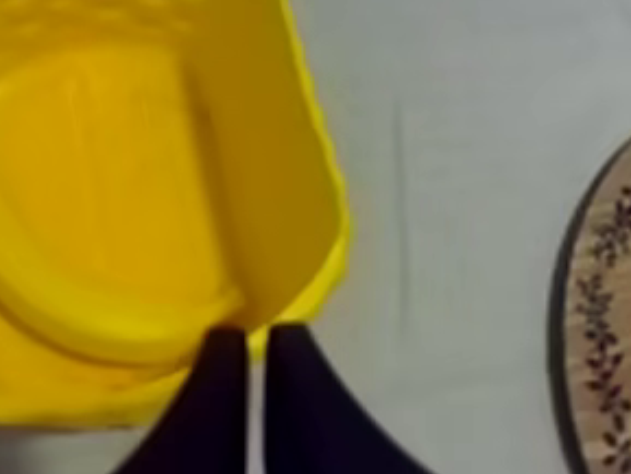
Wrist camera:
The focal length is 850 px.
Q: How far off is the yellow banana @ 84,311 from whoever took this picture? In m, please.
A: 0.386 m
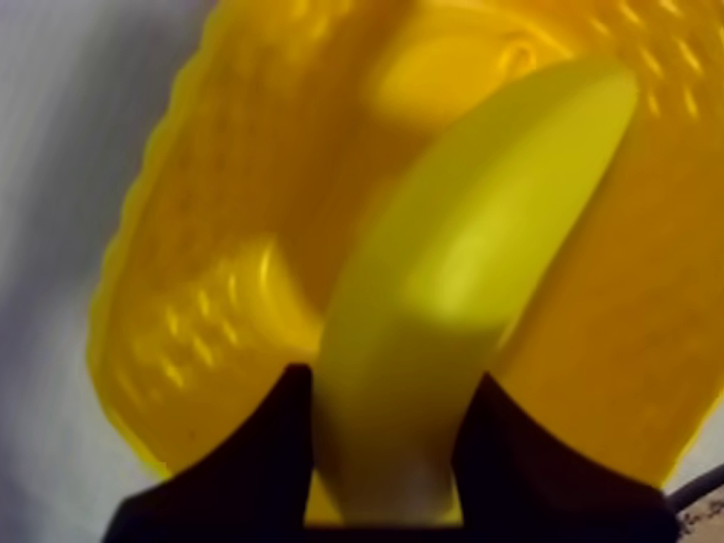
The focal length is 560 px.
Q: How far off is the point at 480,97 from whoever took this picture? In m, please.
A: 0.233 m
